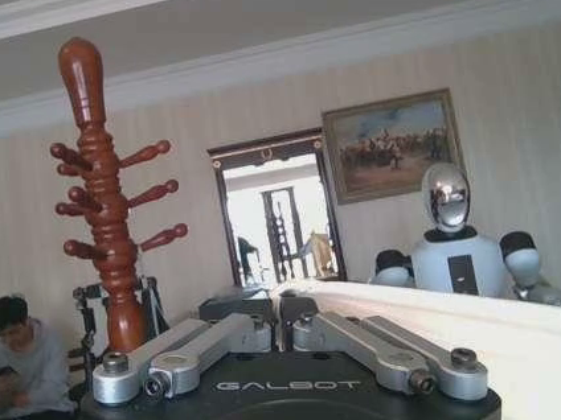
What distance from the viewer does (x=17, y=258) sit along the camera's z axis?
11.413ft

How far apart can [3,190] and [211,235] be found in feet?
4.949

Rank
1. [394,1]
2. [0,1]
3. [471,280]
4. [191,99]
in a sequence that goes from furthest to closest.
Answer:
[191,99], [394,1], [0,1], [471,280]

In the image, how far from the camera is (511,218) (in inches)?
130.75

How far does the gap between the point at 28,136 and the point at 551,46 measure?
11.467 feet

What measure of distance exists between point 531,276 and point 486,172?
1.663m

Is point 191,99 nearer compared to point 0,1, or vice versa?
point 0,1

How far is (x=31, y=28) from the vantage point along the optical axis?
2464 mm

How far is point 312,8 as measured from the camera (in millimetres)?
2954

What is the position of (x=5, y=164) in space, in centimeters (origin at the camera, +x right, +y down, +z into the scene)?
(-192.3, -31.9, 350.3)

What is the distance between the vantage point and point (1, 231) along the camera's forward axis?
3.490 meters

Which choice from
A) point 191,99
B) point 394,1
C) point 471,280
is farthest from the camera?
point 191,99

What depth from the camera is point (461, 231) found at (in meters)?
1.743

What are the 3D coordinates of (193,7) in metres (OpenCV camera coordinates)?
(-0.446, -1.046, 2.609)

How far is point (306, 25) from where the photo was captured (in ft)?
10.467

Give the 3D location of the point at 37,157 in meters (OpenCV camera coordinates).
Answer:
(-1.687, -0.363, 3.492)

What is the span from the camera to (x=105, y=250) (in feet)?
3.365

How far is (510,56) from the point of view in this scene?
131.51 inches

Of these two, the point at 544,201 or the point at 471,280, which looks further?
the point at 544,201

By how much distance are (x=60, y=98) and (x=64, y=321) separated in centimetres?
153.3

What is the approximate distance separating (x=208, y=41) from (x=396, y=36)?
1.223m

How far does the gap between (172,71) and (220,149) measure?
0.652 m
